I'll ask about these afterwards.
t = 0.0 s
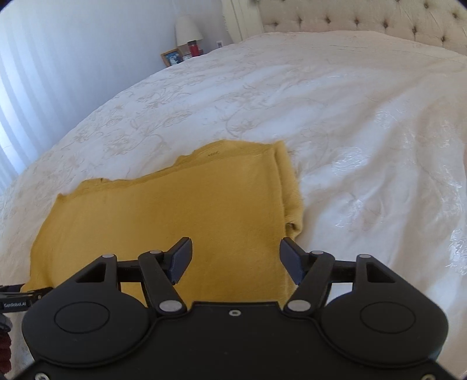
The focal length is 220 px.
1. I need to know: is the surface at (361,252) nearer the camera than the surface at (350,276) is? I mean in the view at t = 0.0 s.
nope
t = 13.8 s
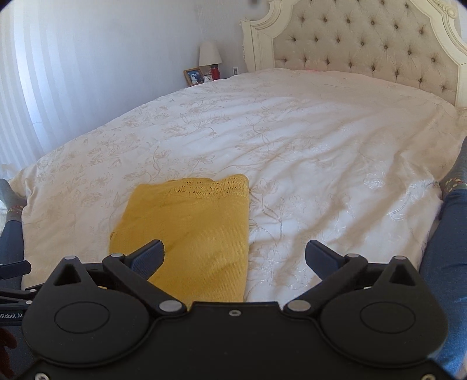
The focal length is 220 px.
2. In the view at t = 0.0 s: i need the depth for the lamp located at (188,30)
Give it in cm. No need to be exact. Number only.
120
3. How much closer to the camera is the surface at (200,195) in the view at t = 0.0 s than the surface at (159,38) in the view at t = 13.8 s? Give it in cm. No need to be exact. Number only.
113
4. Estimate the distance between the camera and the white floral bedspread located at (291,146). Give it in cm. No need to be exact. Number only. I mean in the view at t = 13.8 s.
49
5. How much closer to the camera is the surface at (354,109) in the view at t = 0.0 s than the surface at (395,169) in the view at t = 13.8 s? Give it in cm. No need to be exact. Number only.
7
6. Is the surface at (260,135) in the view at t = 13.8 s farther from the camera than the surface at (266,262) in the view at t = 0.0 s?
yep
